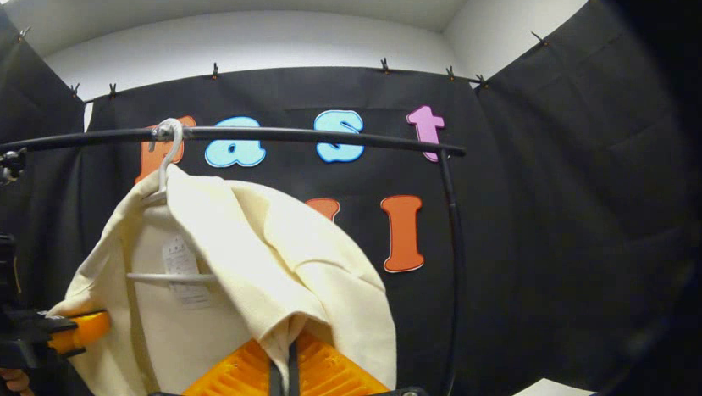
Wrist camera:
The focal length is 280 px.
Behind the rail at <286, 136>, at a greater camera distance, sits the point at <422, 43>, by 186.4 centimeters.
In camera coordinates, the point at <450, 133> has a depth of 118.8 centimeters.
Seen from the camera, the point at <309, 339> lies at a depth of 11.5 centimeters.
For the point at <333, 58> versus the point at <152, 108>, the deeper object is the point at <333, 58>.
